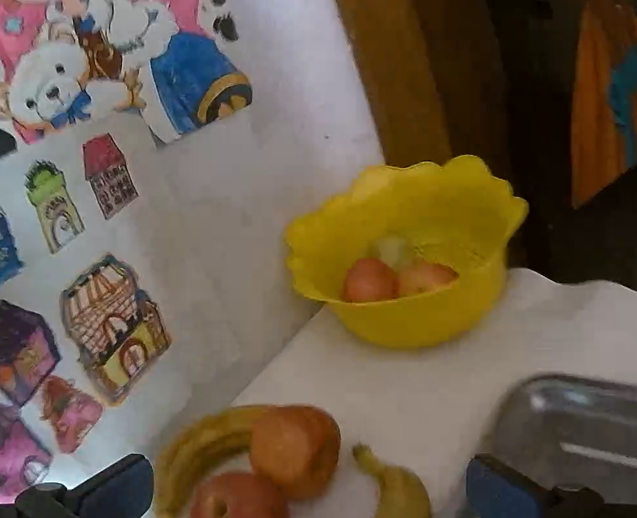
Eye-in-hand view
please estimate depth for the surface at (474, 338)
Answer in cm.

Roughly 41.6 centimeters from the viewpoint.

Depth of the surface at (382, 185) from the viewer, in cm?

Approximately 50.9 centimeters.

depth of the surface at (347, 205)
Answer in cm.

It's 51.0 centimeters away.

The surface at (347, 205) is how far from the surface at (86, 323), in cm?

The distance is about 28.8 centimeters.

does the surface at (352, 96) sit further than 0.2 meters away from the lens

yes

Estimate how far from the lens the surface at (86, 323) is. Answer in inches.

13.2 inches.

